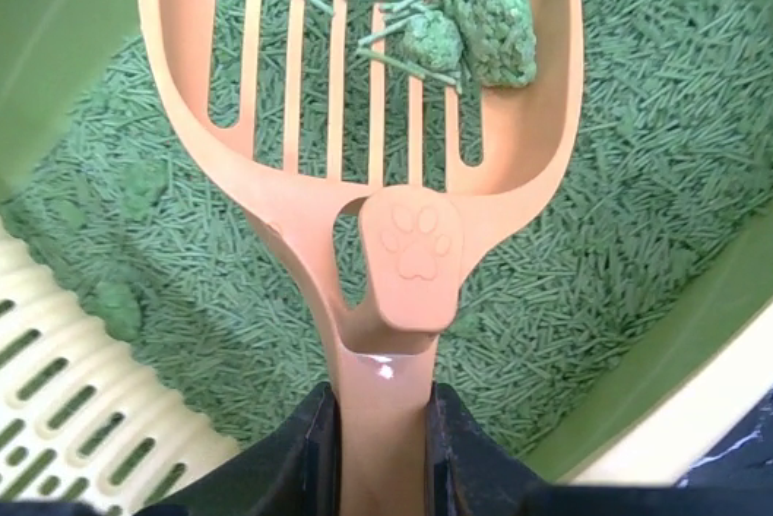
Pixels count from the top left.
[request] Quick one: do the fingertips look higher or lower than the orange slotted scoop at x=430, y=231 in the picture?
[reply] The fingertips are lower in the picture.
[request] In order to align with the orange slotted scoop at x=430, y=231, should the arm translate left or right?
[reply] Relative to the gripper, the orange slotted scoop at x=430, y=231 is on the right.
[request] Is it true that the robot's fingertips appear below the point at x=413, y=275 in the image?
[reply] Yes.
